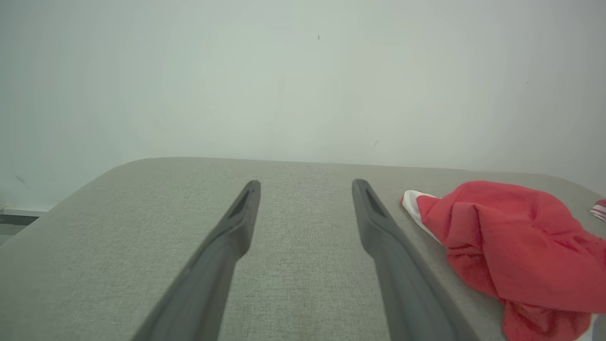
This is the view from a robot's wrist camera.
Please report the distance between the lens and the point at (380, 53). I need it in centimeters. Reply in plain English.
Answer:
Looking through the camera, the point at (380, 53) is about 53.1 centimeters away.
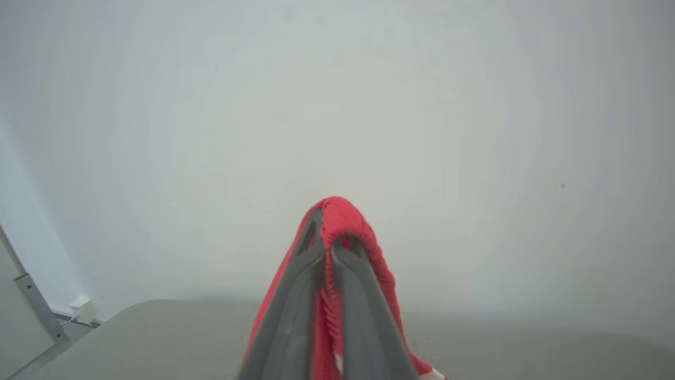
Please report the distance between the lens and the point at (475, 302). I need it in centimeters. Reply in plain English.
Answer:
Looking through the camera, the point at (475, 302) is about 52.1 centimeters away.
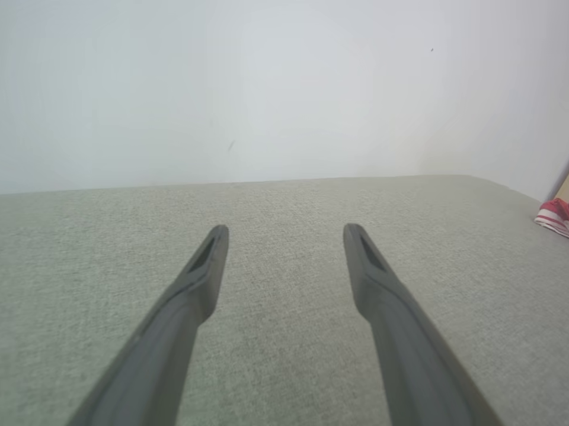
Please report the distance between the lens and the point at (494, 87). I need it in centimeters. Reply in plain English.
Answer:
Looking through the camera, the point at (494, 87) is about 70.5 centimeters away.
